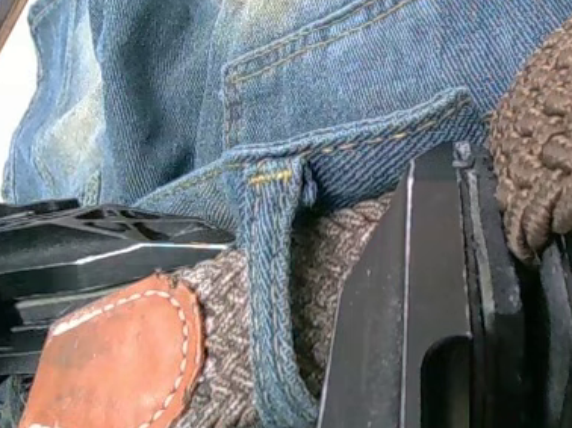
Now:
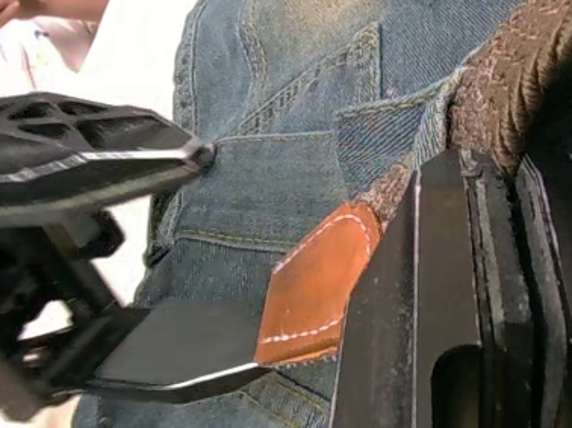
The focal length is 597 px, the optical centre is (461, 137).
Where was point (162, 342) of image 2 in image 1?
out of view
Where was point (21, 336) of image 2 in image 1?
out of view
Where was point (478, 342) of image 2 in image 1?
on the gripper
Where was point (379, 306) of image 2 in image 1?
on the gripper
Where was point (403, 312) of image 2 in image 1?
on the gripper
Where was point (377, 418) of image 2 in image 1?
on the gripper
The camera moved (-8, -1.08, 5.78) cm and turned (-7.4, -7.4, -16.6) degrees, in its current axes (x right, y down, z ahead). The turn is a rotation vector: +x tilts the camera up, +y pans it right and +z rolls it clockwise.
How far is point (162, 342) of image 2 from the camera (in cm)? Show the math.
Match in image 1: out of view, so can't triangulate
Estimated depth ≈ 14.7 cm
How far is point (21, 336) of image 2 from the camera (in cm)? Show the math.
Match in image 1: out of view, so can't triangulate
Estimated depth ≈ 15.6 cm
